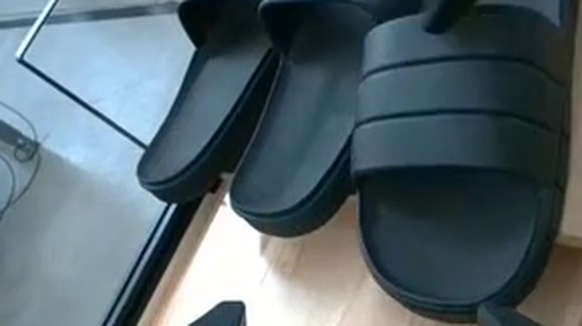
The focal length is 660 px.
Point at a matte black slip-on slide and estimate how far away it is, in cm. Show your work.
Pixel: (466, 87)
Edge pixels: (359, 106), (568, 121)
Apparent span = sqrt((568 - 359)^2 + (121 - 106)^2) = 210 px
True span ≈ 9.7 cm
Depth = focal length * true span / apparent span = 660 * 9.7 / 210 = 30.5 cm
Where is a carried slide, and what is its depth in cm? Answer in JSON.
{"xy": [293, 184], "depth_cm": 37.6}
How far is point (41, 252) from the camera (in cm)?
259.9
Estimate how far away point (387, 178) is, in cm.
34.5
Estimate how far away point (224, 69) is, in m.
0.48
